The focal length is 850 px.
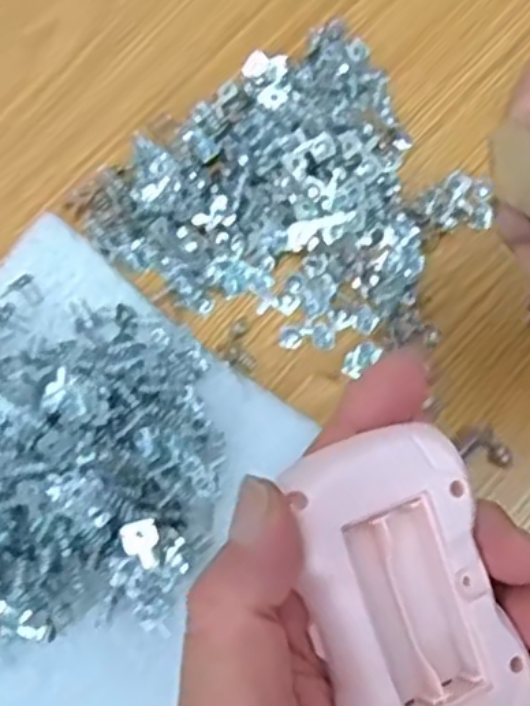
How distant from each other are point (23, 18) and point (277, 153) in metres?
0.142

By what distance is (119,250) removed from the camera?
0.340 m

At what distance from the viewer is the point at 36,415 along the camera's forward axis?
0.296 meters

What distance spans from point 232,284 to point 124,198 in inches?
2.12

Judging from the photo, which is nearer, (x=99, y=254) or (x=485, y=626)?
(x=485, y=626)

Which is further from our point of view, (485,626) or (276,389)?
(276,389)

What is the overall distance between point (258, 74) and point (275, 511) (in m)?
0.217

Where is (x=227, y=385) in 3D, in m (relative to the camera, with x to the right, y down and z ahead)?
(-0.013, 0.013, 0.309)

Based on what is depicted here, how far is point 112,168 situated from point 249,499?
0.200 metres

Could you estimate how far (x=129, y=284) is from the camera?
33.1 centimetres

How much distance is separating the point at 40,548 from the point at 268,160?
161 mm

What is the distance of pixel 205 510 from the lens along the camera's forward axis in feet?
0.968

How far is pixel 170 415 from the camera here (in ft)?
0.980

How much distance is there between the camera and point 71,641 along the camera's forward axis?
28.8 cm

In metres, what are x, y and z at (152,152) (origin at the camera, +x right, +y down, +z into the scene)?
(-0.043, -0.078, 0.349)

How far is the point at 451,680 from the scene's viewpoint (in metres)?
0.211

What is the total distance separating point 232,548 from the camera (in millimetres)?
186

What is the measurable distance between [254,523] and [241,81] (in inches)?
8.58

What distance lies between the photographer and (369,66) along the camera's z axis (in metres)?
0.350

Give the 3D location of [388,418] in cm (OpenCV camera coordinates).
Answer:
(3.3, 1.8, 22.3)
